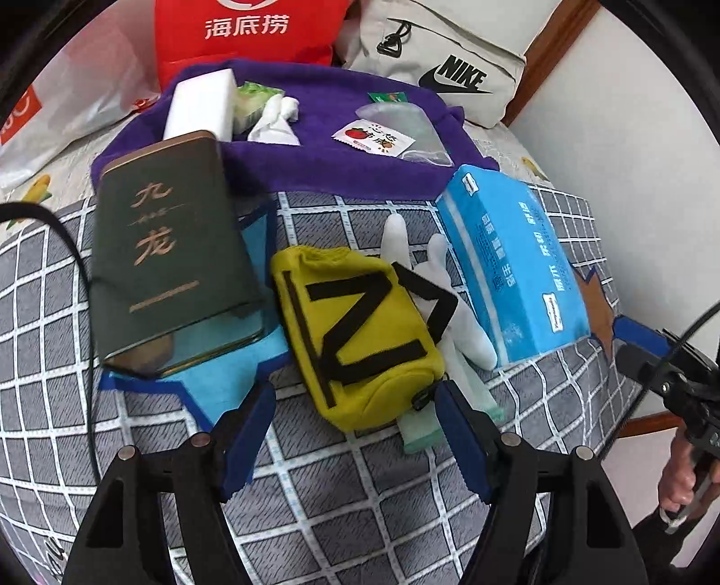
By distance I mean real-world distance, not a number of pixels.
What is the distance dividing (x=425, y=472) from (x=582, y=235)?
43.9 cm

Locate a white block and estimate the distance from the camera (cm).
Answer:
[206, 103], 13.9 cm

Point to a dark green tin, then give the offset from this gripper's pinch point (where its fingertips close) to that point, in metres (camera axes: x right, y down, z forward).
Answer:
(166, 251), offset (-0.076, -0.059, -0.040)

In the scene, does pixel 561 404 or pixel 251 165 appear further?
pixel 561 404

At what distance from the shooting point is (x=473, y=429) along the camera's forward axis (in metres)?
0.078

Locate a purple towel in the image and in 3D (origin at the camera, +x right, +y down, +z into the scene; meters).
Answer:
(333,162), at (-0.015, -0.105, 0.174)

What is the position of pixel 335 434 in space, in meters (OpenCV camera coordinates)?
(-0.011, 0.067, 0.142)

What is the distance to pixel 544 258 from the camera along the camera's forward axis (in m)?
0.166

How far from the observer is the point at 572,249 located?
305mm

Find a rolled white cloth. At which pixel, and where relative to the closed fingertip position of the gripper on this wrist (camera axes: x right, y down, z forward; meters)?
[276,119], offset (-0.069, -0.204, 0.062)

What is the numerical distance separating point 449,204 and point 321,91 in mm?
219

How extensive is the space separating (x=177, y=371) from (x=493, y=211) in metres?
0.230

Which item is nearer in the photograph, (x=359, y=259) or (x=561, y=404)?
(x=359, y=259)

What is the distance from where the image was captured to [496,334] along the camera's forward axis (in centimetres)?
18.1

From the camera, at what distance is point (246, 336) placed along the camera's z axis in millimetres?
148

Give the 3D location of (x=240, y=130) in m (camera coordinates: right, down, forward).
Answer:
(-0.101, -0.161, 0.190)

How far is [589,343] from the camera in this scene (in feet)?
0.777

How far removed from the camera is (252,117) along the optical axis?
0.189 metres

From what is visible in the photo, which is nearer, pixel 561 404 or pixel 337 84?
pixel 561 404

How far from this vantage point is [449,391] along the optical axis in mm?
101

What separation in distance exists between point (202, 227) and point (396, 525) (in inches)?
7.47
